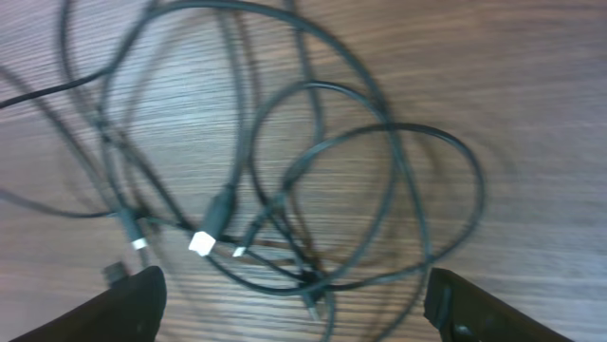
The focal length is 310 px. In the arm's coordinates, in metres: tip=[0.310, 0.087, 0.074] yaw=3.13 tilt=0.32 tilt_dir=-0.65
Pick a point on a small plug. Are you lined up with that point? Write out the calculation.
Small plug: at (222, 207)
Spot straight below the gripper: (339, 197)
Gap right in the picture ≈ -0.072 m
Gap up in the picture ≈ -0.012 m
Picture right, in the arm's axes = (cos(yaw), sin(yaw)) = (cos(3.13), sin(3.13)) = (-1.000, 0.012)
Picture up, in the arm's axes = (-sin(yaw), cos(yaw)) = (-0.012, -1.000)
Move = gap right * picture right + gap up * picture up = -0.072 * (-1.000, 0.012) + (-0.012) * (-0.012, -1.000) = (0.072, 0.011) m
Target = tip + move = (0.310, 0.087) + (0.072, 0.011) = (0.382, 0.098) m
Distance to move = sqrt(0.072^2 + 0.011^2) = 0.073 m
Lined up (within 0.02 m)? 0.073 >= 0.02, so no
